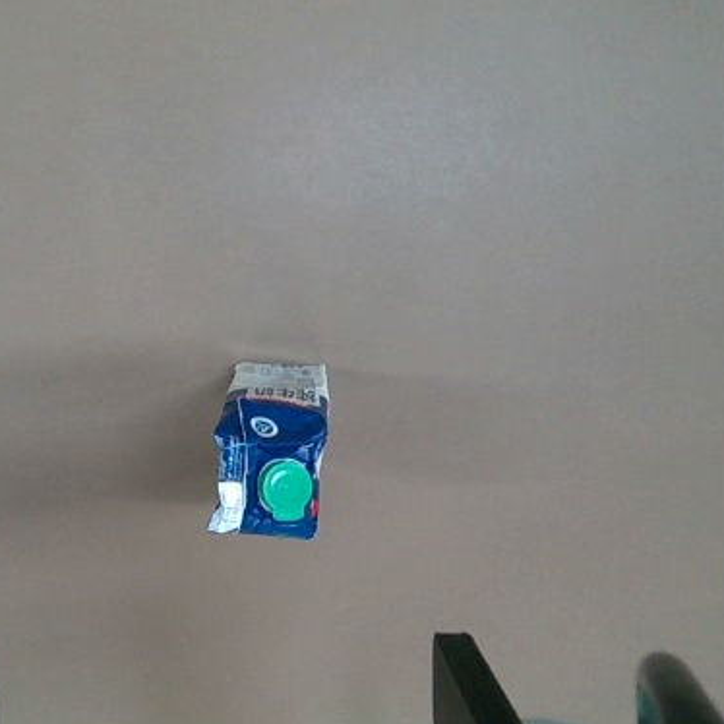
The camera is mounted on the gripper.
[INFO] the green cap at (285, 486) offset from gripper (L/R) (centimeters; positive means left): -2.8
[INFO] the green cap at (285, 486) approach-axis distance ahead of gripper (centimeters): 28.1
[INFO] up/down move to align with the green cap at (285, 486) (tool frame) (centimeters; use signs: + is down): 4.0
